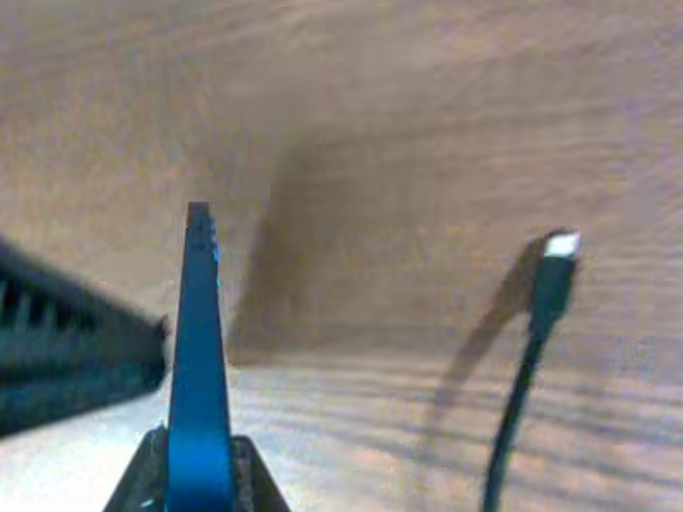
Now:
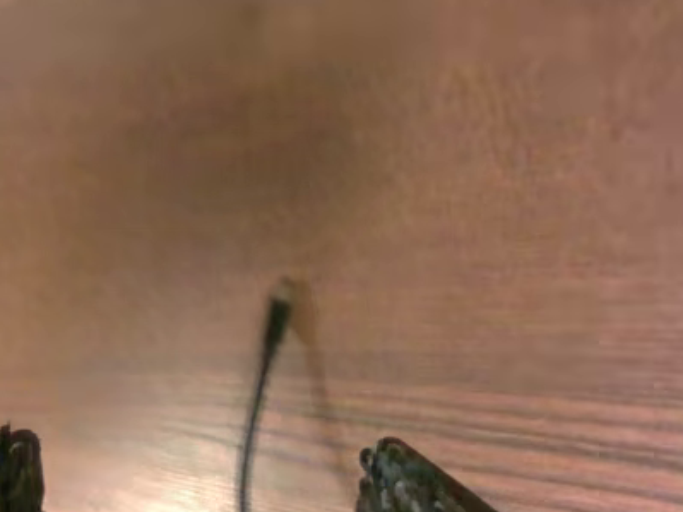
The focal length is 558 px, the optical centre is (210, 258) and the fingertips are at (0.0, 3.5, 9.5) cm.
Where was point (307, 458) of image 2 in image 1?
[564, 488]
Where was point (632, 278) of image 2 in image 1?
out of view
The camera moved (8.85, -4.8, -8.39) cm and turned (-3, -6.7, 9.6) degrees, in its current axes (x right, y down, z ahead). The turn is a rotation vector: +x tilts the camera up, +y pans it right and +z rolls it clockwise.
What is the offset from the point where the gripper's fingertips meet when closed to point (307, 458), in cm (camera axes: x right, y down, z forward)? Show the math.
Match in image 1: (564, 488)
Lens distortion: small
Corrected for the turn = (564, 488) rotated by (3, 6.7, -9.6) degrees = (690, 402)
Shift in x = 690 - 307 = 383 px
Pixels from centre = 690 - 210 = 480 px
Depth = (focal length × move right - pixels from centre × move ahead) / shift = (558 × 8.85 - 480 × (-8.39)) / 383 = (4938.3 - (-4027.2)) / 383 = 8965.5 / 383 = 23.4 cm
Right of the camera = (x - centre x) × depth / focal length = (307 - 210) × 23.4 / 558 = 4.1 cm
Down from the camera = (y - centre y) × depth / focal length = (458 - 258) × 23.4 / 558 = 8.4 cm
Offset = (right, down, depth) - fingertips = (4.1, 8.4, 23.4) - (0.0, 3.5, 9.5) = (4.1, 4.9, 13.9) cm
Between the fingers? no
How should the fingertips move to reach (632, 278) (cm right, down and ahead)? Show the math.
Match in image 1: out of view, so can't triangulate
Depth ≈ 15.9 cm
Right of the camera ≈ 12.2 cm
Down from the camera ≈ 0.6 cm
Offset = (right, down, depth) - fingertips = (12.2, 0.6, 15.9) - (0.0, 3.5, 9.5) = (12.2, -2.9, 6.4) cm
Between the fingers? no
